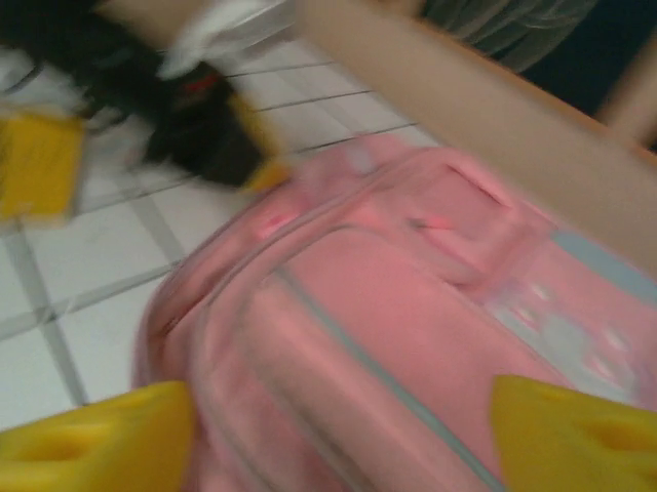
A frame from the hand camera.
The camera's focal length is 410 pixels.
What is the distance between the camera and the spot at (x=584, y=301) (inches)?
~12.6 in
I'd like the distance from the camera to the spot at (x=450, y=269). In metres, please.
~0.307 m
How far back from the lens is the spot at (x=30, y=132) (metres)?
~0.379 m
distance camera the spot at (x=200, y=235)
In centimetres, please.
~36.1 cm
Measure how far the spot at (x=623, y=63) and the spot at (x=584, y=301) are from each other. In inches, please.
~10.8 in
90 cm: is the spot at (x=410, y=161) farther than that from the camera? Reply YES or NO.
NO
